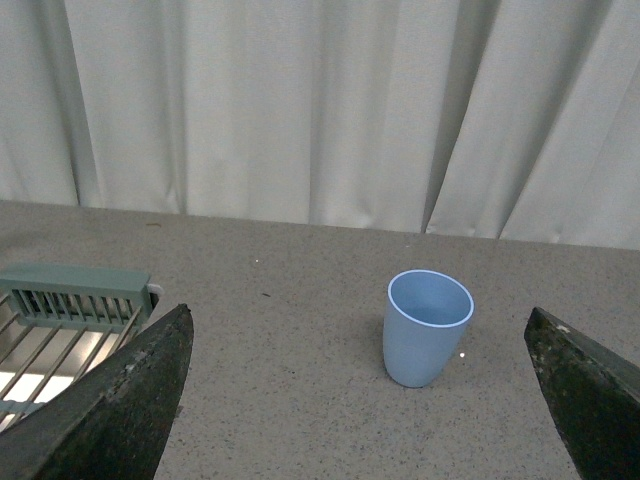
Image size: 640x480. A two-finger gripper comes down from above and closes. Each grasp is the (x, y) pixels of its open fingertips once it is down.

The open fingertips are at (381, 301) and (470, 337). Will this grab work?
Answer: Yes

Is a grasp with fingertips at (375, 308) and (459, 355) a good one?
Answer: Yes

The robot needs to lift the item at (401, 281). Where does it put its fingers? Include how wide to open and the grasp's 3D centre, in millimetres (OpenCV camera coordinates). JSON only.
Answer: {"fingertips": [[379, 304], [471, 334]], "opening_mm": 90, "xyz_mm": [100, 71, 385]}

